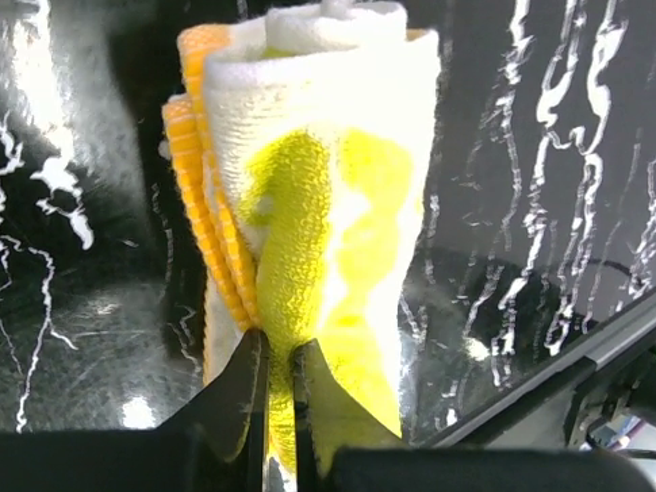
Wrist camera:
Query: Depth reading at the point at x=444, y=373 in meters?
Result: 0.288
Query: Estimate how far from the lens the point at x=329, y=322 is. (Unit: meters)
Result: 0.124
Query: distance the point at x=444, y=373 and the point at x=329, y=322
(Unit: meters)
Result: 0.183
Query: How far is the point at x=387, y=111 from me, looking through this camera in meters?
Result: 0.104
